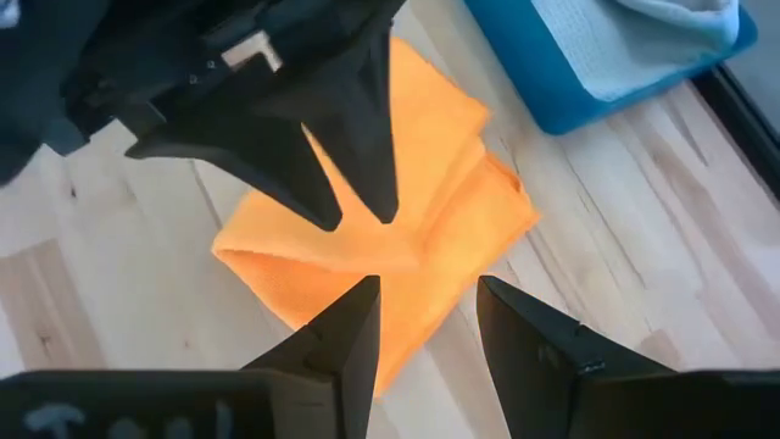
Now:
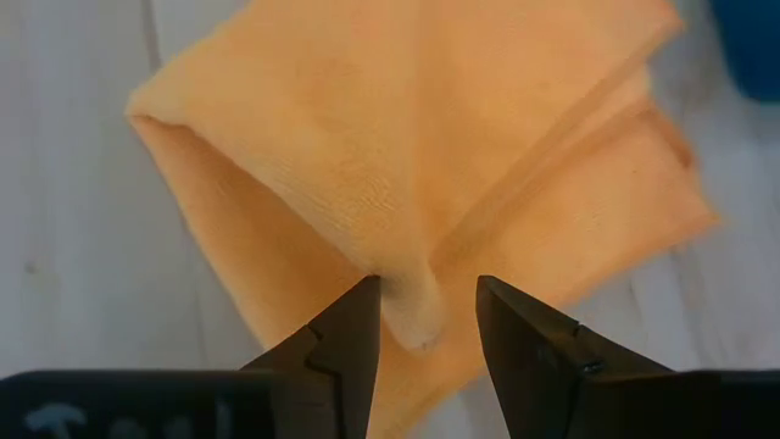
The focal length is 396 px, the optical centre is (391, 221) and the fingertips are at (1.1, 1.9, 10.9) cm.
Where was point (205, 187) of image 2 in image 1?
[268, 280]
